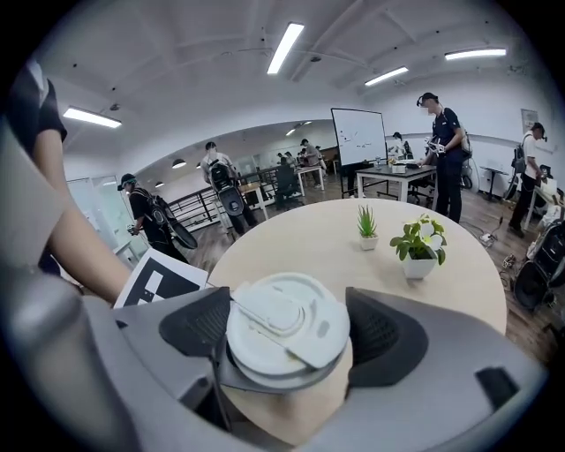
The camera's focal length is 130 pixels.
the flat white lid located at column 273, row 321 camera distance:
5 centimetres
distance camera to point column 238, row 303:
6 centimetres
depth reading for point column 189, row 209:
338 centimetres
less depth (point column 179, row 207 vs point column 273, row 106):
Point column 273, row 106
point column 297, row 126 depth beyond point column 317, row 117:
59 centimetres
